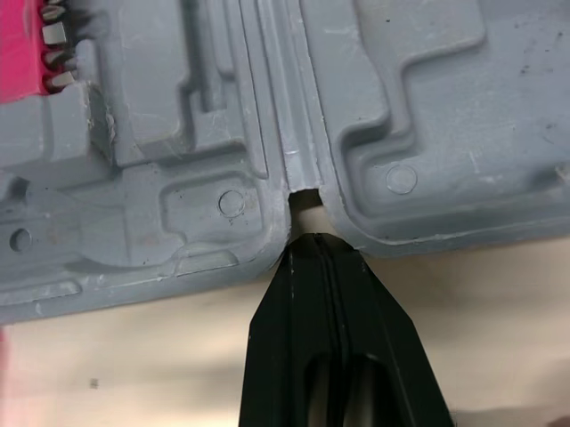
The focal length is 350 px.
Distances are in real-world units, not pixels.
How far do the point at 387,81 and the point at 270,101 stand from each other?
0.107ft

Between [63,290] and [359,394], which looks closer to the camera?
[359,394]

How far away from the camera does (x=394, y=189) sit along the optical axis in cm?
9.2

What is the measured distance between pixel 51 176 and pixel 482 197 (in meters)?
0.119

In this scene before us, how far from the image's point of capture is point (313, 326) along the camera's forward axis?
6.2 cm

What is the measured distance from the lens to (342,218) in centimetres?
8.5

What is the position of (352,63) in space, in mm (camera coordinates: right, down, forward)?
(17, -38, 87)

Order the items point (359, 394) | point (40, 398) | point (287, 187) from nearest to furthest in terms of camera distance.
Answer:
point (359, 394) < point (287, 187) < point (40, 398)

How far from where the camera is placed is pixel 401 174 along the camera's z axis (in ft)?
0.304

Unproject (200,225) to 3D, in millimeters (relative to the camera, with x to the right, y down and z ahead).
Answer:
(-24, 3, 100)

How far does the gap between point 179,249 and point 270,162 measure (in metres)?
0.036

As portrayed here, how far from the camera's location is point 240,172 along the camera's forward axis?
9.9 centimetres

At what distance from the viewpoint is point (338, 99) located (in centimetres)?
8.7

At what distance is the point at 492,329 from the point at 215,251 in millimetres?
74

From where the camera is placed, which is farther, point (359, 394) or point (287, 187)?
point (287, 187)

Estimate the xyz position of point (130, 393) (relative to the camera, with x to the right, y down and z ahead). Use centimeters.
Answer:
(-4.6, 5.4, 10.3)

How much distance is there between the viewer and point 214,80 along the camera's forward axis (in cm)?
10.0

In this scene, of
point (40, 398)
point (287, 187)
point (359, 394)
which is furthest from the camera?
point (40, 398)

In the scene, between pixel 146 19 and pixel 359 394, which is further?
pixel 146 19

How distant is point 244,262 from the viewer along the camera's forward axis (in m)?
0.089

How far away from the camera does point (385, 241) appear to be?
3.32 inches

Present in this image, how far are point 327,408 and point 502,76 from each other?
0.093 metres

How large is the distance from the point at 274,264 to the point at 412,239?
0.034m
